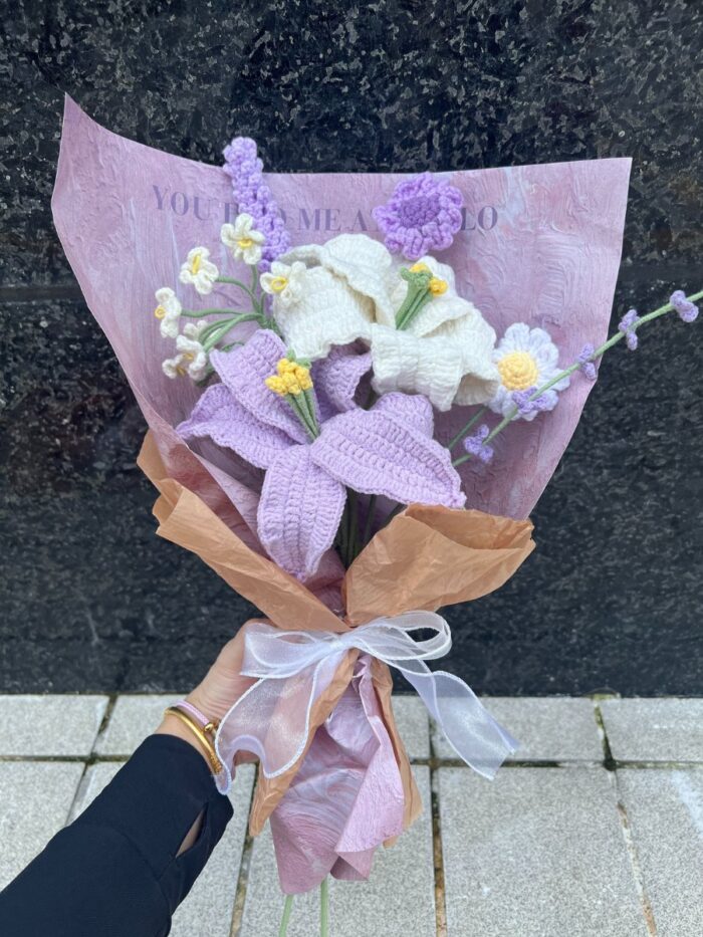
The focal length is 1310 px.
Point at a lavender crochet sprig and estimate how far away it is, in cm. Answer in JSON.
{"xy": [256, 198], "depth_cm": 90.3}
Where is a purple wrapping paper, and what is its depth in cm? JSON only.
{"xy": [492, 266], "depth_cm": 90.6}
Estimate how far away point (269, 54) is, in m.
1.043
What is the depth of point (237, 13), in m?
1.028
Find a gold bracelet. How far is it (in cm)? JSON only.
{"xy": [198, 735], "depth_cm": 100.7}
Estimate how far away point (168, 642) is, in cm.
140.9
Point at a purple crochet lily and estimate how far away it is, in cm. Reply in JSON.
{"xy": [327, 458], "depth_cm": 81.7}
